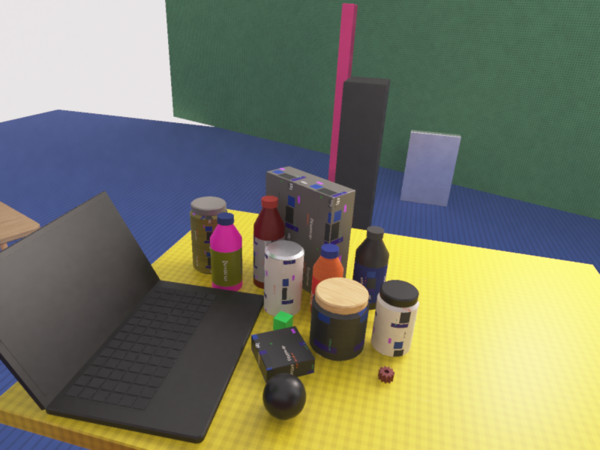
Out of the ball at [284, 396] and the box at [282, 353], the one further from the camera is the box.
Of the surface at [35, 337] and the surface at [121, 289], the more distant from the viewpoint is the surface at [121, 289].
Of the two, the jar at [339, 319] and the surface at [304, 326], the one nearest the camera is the jar at [339, 319].
